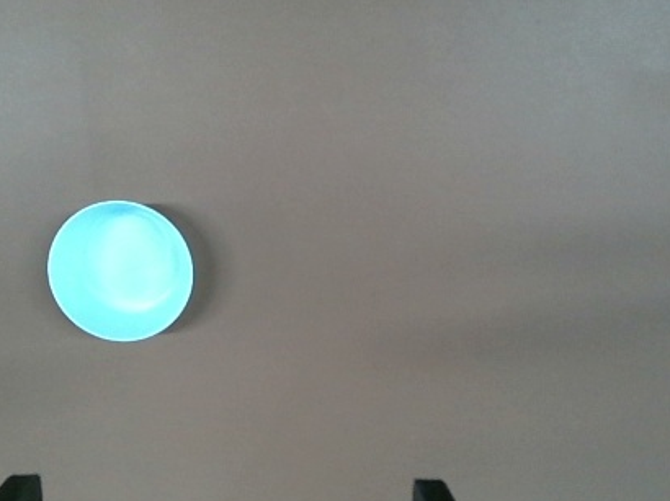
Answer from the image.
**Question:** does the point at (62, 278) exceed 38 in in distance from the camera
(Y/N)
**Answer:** N.

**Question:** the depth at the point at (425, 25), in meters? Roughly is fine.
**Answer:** 0.53 m.

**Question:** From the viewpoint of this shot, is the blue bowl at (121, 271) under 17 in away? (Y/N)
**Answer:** N.

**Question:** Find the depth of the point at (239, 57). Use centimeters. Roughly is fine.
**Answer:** 53 cm.

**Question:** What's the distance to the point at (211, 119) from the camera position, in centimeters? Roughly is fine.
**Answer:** 53 cm.

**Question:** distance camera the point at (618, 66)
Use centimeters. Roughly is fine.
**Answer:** 55 cm.

